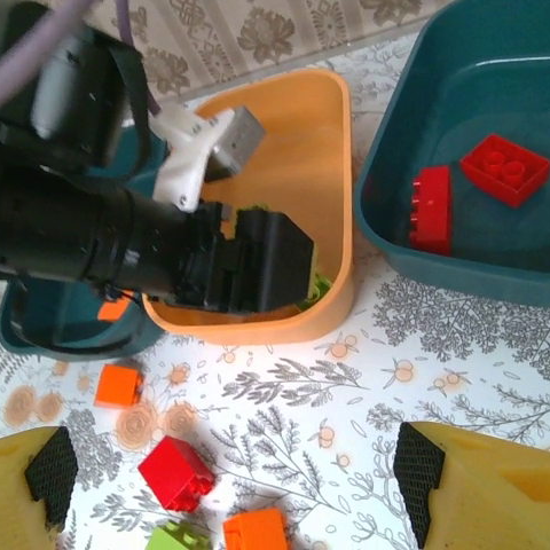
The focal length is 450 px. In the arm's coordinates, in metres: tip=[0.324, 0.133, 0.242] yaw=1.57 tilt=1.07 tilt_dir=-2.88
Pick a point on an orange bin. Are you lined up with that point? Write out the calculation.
Orange bin: pixel (297, 174)
Spot straight below the gripper: (395, 516)
Gap right in the image ≈ -0.029 m
Gap up in the image ≈ 0.285 m
Image right, in the arm's axes = (cos(yaw), sin(yaw)) = (cos(1.57), sin(1.57)) = (0.001, 1.000)
Image up, in the arm's axes = (-sin(yaw), cos(yaw)) = (-1.000, 0.001)
Move = gap right × image right + gap up × image up = -0.029 × (0.001, 1.000) + 0.285 × (-1.000, 0.001) = (-0.285, -0.029) m
Target = tip + move = (0.324, 0.133) + (-0.285, -0.029) = (0.039, 0.104) m
Length of the move = √((-0.285)² + (-0.029)²) = 0.286 m
Lined up (within 0.02 m)? 0.286 ≥ 0.02, so no
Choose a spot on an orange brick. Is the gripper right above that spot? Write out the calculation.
Orange brick: pixel (118, 389)
Spot straight below the gripper: (395, 516)
Gap right in the image ≈ -0.201 m
Gap up in the image ≈ 0.103 m
Image right, in the arm's axes = (cos(yaw), sin(yaw)) = (cos(1.57), sin(1.57)) = (0.001, 1.000)
Image up, in the arm's axes = (-sin(yaw), cos(yaw)) = (-1.000, 0.001)
Move = gap right × image right + gap up × image up = -0.201 × (0.001, 1.000) + 0.103 × (-1.000, 0.001) = (-0.103, -0.201) m
Target = tip + move = (0.324, 0.133) + (-0.103, -0.201) = (0.221, -0.068) m
Length of the move = √((-0.103)² + (-0.201)²) = 0.226 m
Lined up (within 0.02 m)? 0.226 ≥ 0.02, so no
